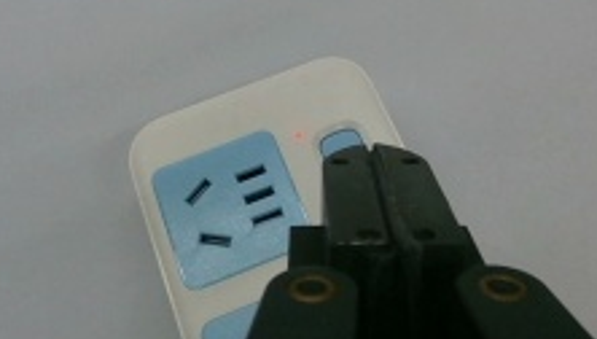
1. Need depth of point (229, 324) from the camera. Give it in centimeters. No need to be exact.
Around 14cm.
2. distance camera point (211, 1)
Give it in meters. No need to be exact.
0.21m from the camera.
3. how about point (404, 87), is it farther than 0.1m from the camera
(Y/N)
Y
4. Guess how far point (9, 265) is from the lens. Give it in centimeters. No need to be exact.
About 18cm.
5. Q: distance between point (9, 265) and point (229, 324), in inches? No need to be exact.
Straight line: 3in.
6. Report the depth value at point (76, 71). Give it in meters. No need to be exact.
Looks like 0.20m.
